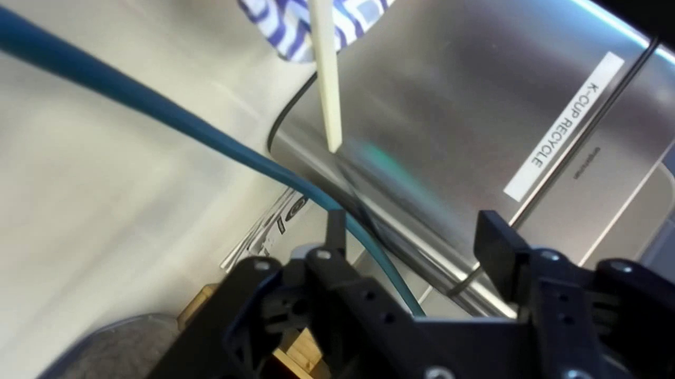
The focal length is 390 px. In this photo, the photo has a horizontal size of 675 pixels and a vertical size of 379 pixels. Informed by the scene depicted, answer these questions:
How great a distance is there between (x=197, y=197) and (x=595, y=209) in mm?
249

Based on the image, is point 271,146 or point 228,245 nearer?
point 271,146

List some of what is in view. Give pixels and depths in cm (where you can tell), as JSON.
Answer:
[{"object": "spoon handle", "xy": [326, 79]}, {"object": "blue cable", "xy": [157, 105]}, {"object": "plate", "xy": [287, 31], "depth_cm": 13.2}]

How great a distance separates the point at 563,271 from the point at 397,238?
15.0 cm

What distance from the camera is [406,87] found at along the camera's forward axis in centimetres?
25.9

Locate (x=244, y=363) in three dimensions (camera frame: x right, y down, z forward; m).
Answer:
(-0.022, 0.041, 0.092)

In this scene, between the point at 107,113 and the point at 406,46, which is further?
the point at 406,46

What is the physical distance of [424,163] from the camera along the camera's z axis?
0.252 metres

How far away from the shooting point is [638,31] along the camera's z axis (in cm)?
25.8

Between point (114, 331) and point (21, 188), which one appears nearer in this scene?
point (21, 188)

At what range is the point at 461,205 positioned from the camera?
0.807ft

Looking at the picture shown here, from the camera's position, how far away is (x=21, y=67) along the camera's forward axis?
10.5cm

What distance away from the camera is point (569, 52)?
25.5cm

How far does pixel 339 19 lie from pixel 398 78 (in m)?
0.094

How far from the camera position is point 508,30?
0.855ft

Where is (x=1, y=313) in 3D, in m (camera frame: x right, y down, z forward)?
(-0.145, 0.053, 0.166)

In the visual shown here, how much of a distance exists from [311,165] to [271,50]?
0.283ft

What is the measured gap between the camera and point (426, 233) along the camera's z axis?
0.824 ft
